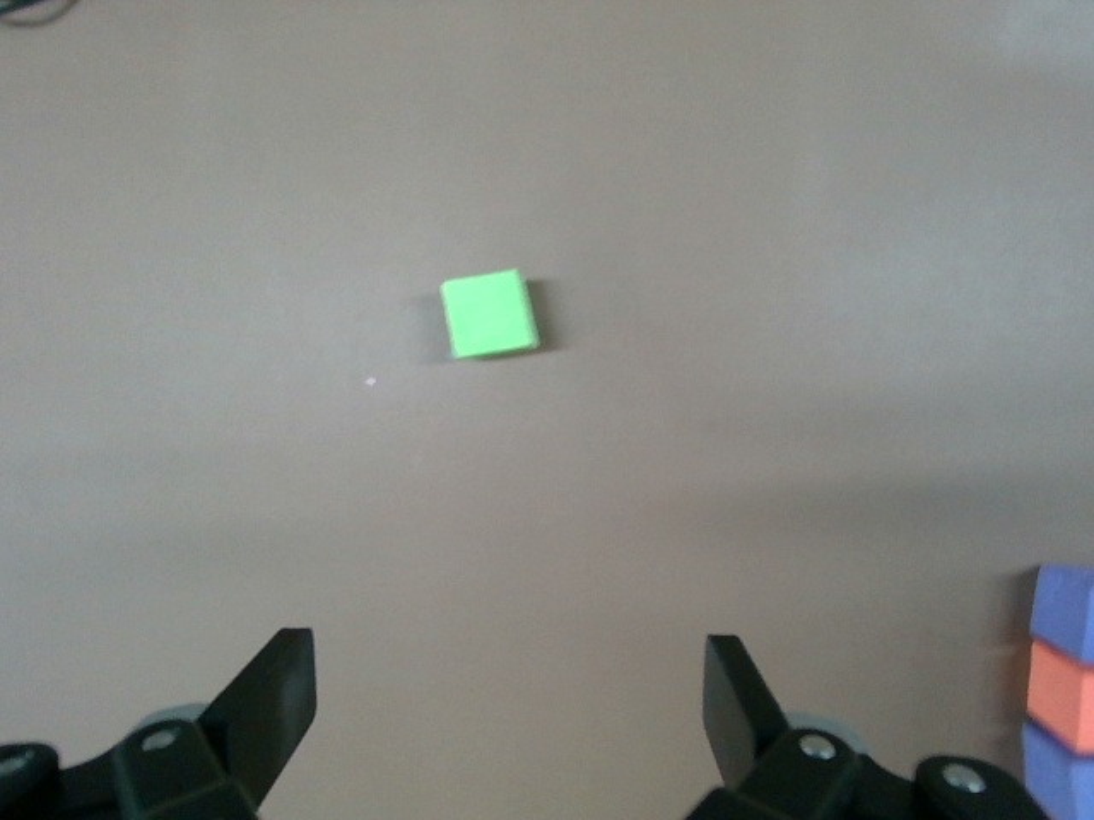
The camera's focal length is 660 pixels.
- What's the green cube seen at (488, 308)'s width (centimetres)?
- I'd put it at 6.3 centimetres.
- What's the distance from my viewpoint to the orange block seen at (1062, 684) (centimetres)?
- Somewhere near 52.2 centimetres.
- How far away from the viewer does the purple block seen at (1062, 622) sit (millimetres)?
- 520 millimetres, roughly.
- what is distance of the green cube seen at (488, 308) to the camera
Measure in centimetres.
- Depth: 50.9 centimetres.
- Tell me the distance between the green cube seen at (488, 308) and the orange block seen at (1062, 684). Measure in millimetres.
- Somewhere around 542 millimetres.
